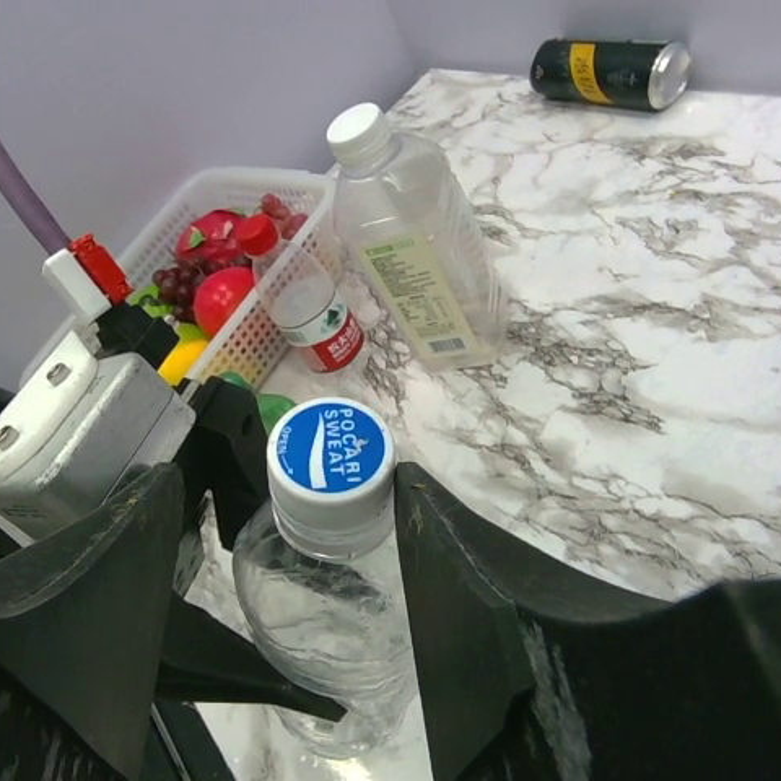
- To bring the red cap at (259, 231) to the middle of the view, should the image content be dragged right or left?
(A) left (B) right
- B
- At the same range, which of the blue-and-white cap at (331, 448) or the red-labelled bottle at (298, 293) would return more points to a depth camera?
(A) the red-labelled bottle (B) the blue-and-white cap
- A
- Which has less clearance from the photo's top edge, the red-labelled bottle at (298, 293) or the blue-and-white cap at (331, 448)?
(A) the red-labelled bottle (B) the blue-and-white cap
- A
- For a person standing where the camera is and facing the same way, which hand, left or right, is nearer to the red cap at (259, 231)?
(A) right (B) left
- B
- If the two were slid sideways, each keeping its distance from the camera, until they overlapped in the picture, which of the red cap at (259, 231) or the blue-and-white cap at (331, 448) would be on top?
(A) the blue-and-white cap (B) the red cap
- A
